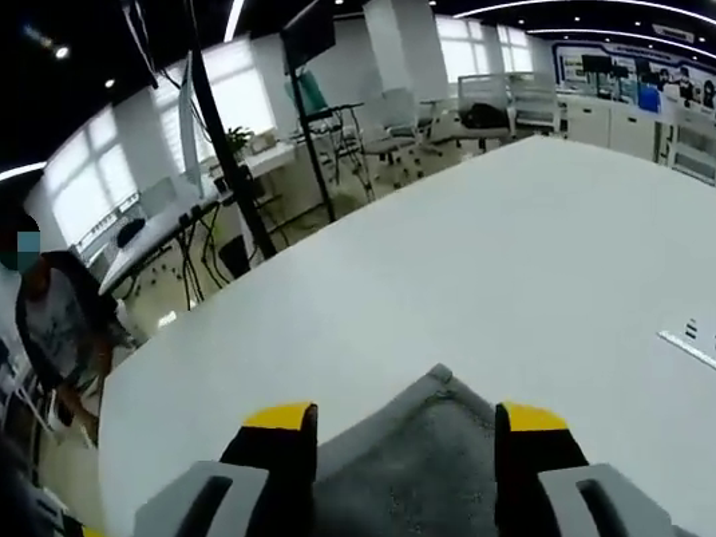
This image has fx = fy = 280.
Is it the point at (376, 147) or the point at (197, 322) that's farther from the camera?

the point at (376, 147)

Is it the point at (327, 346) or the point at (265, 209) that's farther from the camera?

the point at (265, 209)

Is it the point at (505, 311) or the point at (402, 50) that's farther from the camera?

the point at (402, 50)

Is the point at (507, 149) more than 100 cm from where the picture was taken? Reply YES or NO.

NO

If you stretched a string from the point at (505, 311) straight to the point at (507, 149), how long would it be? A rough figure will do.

57 cm

